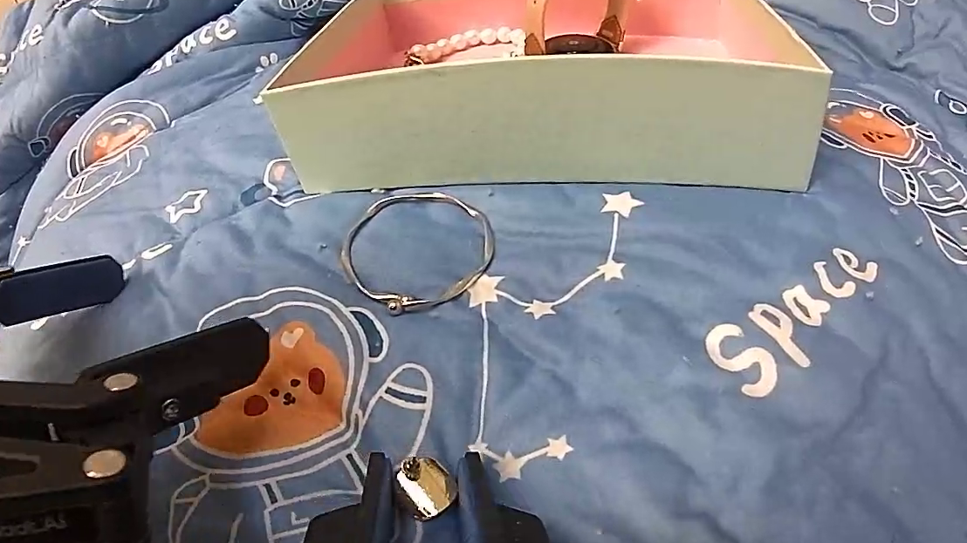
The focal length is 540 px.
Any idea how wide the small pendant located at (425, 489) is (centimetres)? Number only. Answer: 1.5
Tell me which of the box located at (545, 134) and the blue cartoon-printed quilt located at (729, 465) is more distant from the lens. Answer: box
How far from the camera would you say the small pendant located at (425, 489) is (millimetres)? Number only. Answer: 116
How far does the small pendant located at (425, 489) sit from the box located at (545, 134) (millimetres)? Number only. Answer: 120
